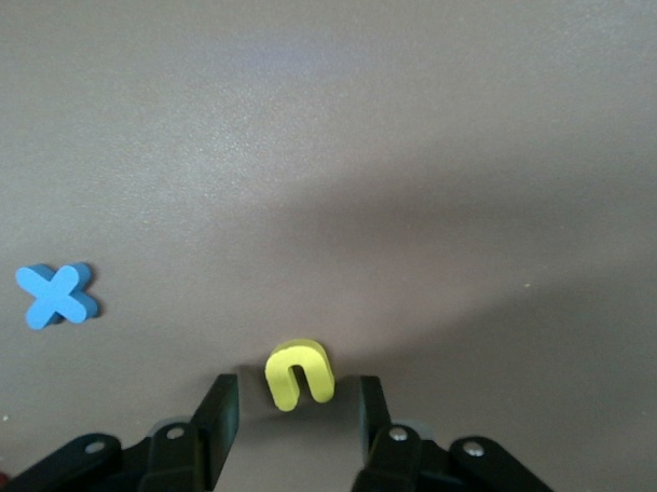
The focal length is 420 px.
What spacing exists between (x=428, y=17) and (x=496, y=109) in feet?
0.13

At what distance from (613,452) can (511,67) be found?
0.489 feet

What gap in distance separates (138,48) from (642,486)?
25.0 cm

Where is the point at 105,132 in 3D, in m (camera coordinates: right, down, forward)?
(-0.082, -0.042, 0.152)

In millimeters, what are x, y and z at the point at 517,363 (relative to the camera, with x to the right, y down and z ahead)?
(71, 44, 156)

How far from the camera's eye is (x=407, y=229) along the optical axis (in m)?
0.15

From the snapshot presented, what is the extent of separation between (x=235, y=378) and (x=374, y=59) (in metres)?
0.13

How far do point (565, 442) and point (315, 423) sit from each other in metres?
0.10

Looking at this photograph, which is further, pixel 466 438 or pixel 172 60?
pixel 172 60

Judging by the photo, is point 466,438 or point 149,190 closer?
point 466,438

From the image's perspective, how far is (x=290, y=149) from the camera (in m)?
0.15

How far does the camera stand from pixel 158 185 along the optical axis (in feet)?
0.51

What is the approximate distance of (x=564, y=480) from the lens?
0.529 feet

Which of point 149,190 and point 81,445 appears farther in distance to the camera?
point 149,190

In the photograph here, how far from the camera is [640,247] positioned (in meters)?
0.15

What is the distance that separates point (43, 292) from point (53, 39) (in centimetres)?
9.2

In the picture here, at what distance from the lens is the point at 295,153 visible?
0.15 m

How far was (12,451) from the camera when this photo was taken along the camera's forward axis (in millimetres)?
173

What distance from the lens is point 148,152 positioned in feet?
0.50

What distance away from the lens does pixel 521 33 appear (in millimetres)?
140

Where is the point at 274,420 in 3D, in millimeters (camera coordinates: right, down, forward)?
(-21, 69, 164)
